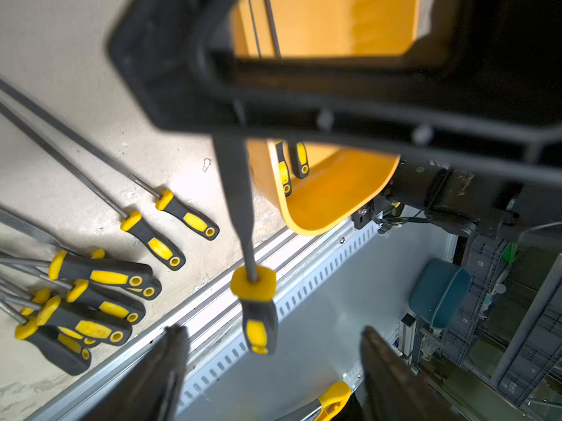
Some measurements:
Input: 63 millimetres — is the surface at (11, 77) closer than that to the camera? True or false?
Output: False
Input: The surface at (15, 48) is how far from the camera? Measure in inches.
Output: 4.5
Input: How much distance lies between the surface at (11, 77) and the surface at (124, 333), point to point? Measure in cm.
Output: 17.1
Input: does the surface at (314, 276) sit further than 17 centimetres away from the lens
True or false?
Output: True
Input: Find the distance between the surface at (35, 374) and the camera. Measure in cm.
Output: 17.6
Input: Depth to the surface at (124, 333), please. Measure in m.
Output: 0.184
